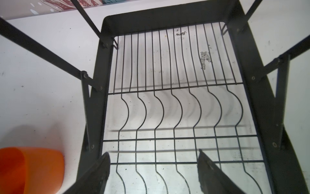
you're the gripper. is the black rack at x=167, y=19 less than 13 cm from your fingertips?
no
